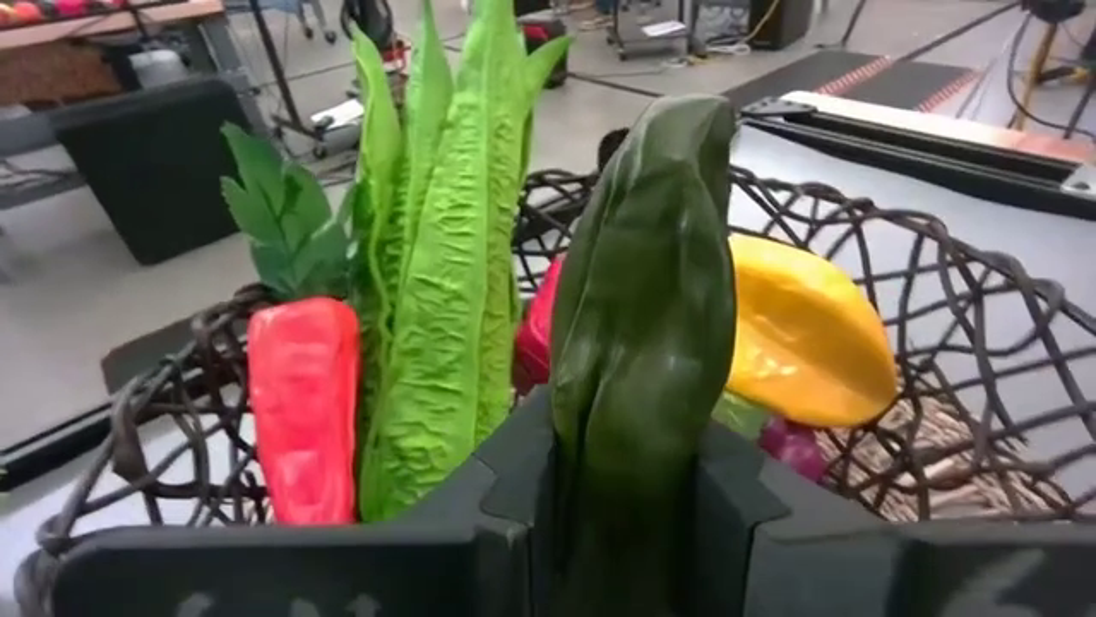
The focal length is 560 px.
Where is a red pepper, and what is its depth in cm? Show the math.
Pixel: (302, 333)
Opposite edges: (254, 411), (353, 411)
Apparent span = 353 - 254 = 99 px
Real span ≈ 3.5 cm
Distance from the camera = focal length × real span / apparent span = 560 × 3.5 / 99 = 19.8 cm
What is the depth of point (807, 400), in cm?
21.4
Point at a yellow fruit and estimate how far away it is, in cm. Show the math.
Pixel: (812, 369)
Opposite edges: (810, 424), (814, 256)
Apparent span = √((814 - 810)² + (424 - 256)²) = 168 px
Real span ≈ 6.6 cm
Distance from the camera = focal length × real span / apparent span = 560 × 6.6 / 168 = 22.0 cm
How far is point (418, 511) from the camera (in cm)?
6.2
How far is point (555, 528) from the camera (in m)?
0.084
